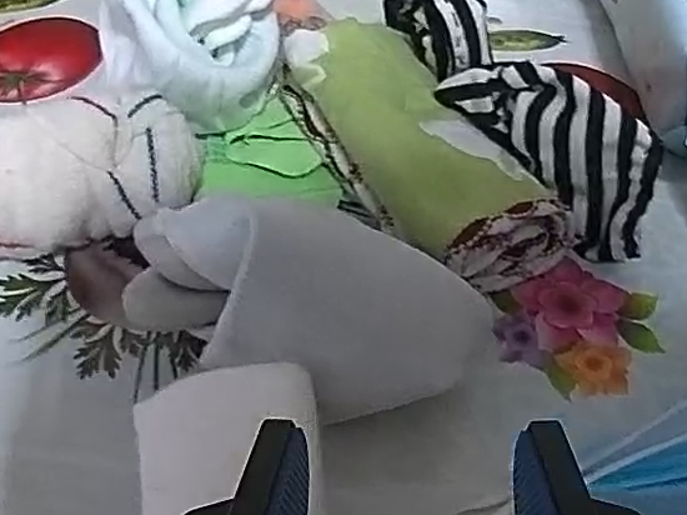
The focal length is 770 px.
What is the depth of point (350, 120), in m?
0.24
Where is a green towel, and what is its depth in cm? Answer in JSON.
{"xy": [446, 185], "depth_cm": 22.3}
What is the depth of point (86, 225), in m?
0.22
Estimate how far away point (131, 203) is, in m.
0.22
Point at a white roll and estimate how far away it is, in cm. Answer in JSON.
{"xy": [196, 434], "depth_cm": 17.7}
